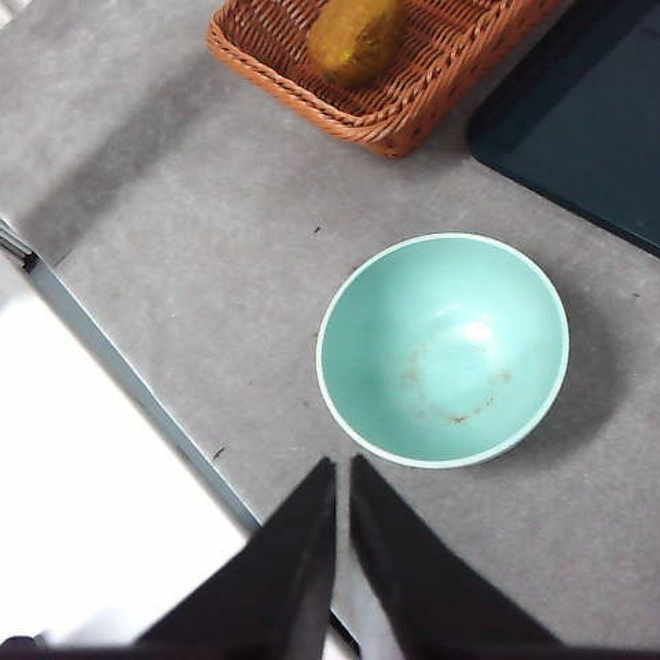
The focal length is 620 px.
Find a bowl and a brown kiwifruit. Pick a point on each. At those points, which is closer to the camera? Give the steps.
Bowl: pixel (443, 352), depth ≈ 34.7 cm
Brown kiwifruit: pixel (355, 37), depth ≈ 41.0 cm
Compare the depths: 34.7 < 41.0
Answer: bowl
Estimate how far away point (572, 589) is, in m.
0.283
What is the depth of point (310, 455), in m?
0.352
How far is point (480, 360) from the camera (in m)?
0.338
